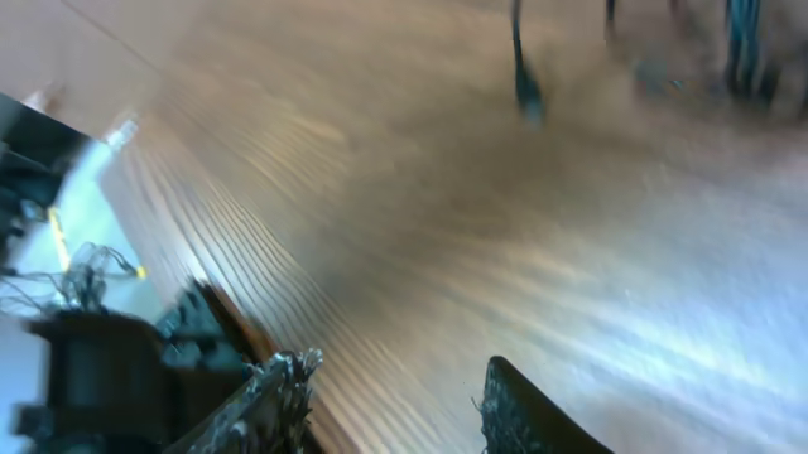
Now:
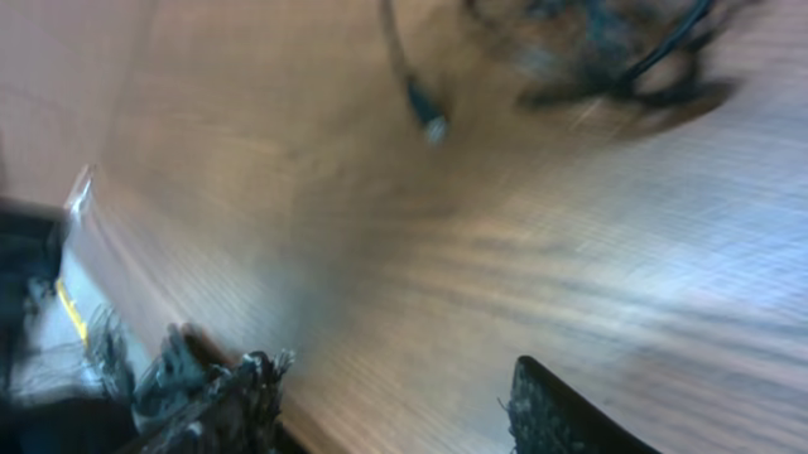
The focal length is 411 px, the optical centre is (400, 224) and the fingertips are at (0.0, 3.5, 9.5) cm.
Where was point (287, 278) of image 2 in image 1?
[318, 258]
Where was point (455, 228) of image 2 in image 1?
[502, 249]
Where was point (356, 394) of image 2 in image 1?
[370, 383]
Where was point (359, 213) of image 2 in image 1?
[407, 216]
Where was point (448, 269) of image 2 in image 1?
[487, 286]
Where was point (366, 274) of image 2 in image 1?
[402, 272]
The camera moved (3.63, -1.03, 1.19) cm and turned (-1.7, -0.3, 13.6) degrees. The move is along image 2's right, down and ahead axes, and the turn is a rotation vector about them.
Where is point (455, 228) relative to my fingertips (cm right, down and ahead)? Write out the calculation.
Match in image 1: (502, 249)
Lens distortion: small
Corrected for the turn = (502, 249) rotated by (1.7, 0.3, -13.6) degrees = (506, 212)
Shift in x = 506 - 455 = 51 px
Pixels from centre = 506 - 400 = 106 px
Depth = (focal length · move right - pixels from centre · move ahead) / shift = (411 · 3.63 - 106 · 1.19) / 51 = (1491.93 - 126.14) / 51 = 1365.79 / 51 = 26.8 cm
Right of the camera = (x - centre x) · depth / focal length = (455 - 400) · 26.8 / 411 = 3.6 cm
Down from the camera = (y - centre y) · depth / focal length = (228 - 224) · 26.8 / 411 = 0.3 cm
From the fingertips = (right, down, depth) - fingertips = (3.6, 0.3, 26.8) - (0.0, 3.5, 9.5) = (3.6, -3.2, 17.3) cm
Is that point where the fingertips would close? no
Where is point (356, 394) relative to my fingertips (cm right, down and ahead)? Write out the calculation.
Match in image 1: (370, 383)
Lens distortion: small
Corrected for the turn = (370, 383) rotated by (1.7, 0.3, -13.6) degrees = (409, 372)
Shift in x = 409 - 356 = 53 px
Pixels from centre = 409 - 400 = 9 px
Depth = (focal length · move right - pixels from centre · move ahead) / shift = (411 · 3.63 - 9 · 1.19) / 53 = (1491.93 - 10.71) / 53 = 1481.22 / 53 = 27.9 cm
Right of the camera = (x - centre x) · depth / focal length = (356 - 400) · 27.9 / 411 = -3.0 cm
Down from the camera = (y - centre y) · depth / focal length = (394 - 224) · 27.9 / 411 = 11.5 cm
From the fingertips = (right, down, depth) - fingertips = (-3.0, 11.5, 27.9) - (0.0, 3.5, 9.5) = (-3.0, 8.0, 18.4) cm
Is that point where the fingertips would close? no
